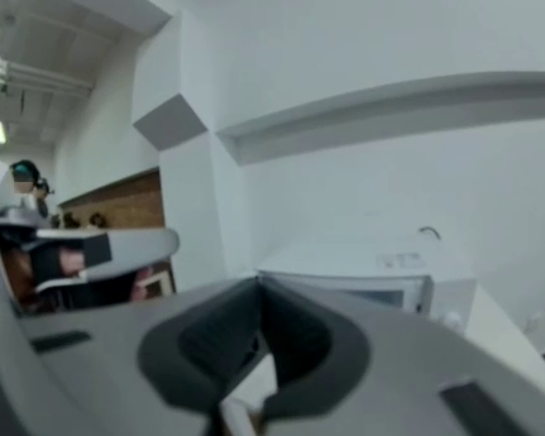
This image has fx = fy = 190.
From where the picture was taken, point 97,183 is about 148.5 centimeters away.
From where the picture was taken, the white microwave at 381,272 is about 32.5 centimeters away.
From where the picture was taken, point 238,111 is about 69.2 centimeters away.
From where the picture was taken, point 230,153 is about 86.3 centimeters away.
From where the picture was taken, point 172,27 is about 55.2 centimeters away.
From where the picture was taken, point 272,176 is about 85.8 centimeters away.
